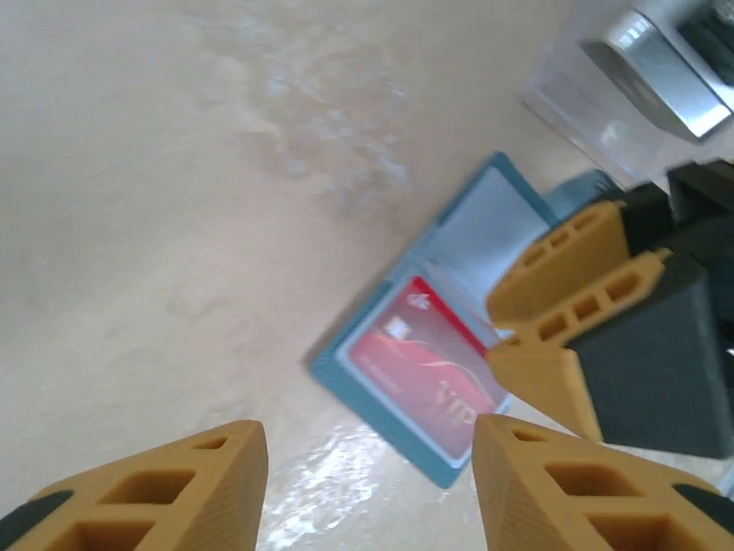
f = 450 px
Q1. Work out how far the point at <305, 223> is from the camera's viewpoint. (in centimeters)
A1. Close to 22 cm.

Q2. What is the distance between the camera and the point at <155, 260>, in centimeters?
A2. Its depth is about 19 cm.

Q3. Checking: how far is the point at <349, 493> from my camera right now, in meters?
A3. 0.22 m.

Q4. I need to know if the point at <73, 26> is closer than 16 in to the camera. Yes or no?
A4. yes

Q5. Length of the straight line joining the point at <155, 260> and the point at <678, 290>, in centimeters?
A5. The distance is about 19 cm.

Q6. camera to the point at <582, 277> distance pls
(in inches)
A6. About 7 in.

